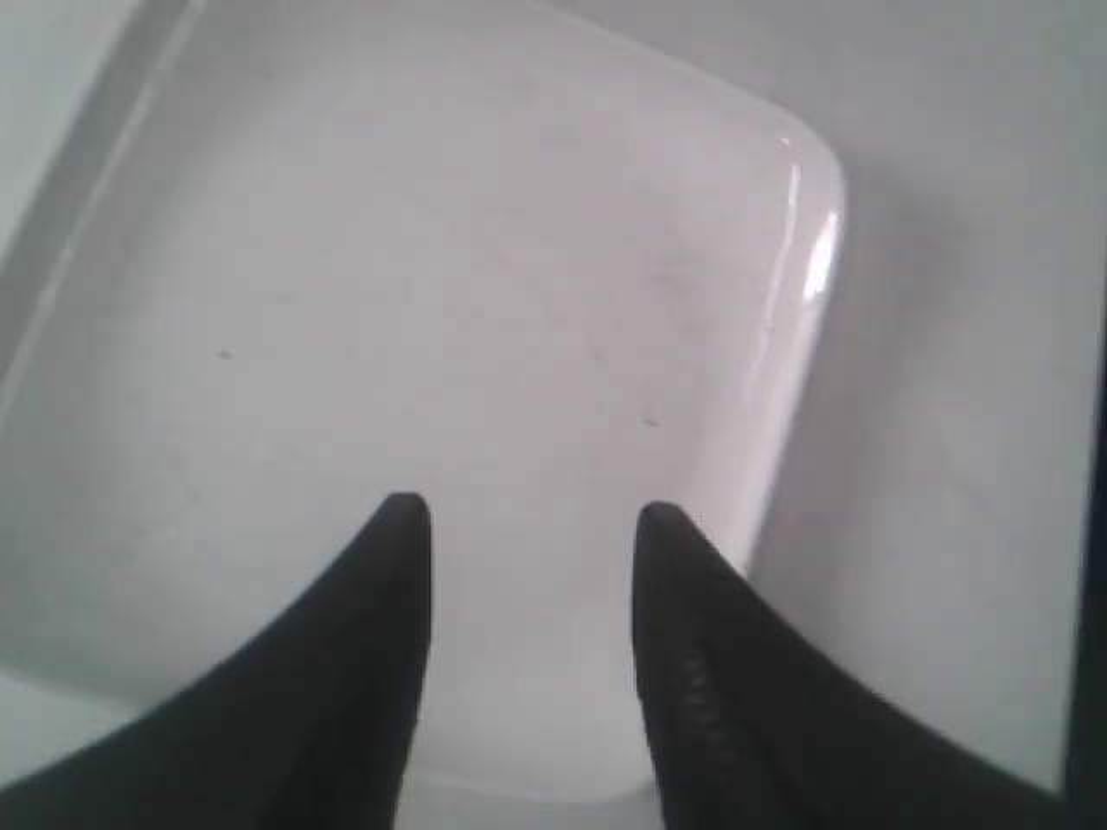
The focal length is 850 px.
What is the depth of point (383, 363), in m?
0.279
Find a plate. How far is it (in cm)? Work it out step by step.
Position in the image: (433, 261)
Edges: (62, 273), (768, 485)
Size in pixels = sqrt((768 - 62)^2 + (485 - 273)^2) = 737 px
True size: about 23.9 cm
Distance from the camera = focal length * true size / size in pixels = 850 * 23.9 / 737 = 27.6 cm
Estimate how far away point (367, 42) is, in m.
0.297
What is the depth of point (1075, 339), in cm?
32.9
